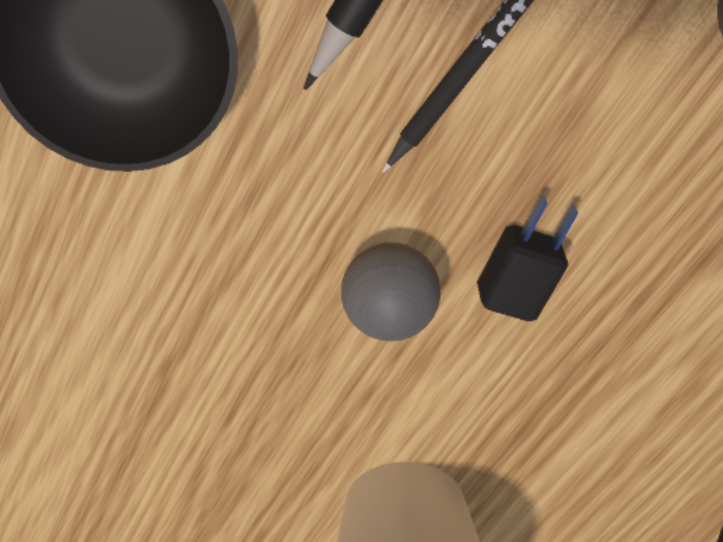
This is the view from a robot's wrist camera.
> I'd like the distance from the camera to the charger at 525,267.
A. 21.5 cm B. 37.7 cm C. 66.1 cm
B
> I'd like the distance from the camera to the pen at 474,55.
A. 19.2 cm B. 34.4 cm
B
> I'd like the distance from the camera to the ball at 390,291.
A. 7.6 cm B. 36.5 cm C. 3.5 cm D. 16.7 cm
B
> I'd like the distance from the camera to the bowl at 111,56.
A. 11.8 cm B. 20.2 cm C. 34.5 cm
C
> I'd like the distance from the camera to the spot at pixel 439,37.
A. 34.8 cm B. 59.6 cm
A
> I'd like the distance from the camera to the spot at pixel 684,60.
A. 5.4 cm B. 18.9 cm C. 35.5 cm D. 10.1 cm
C
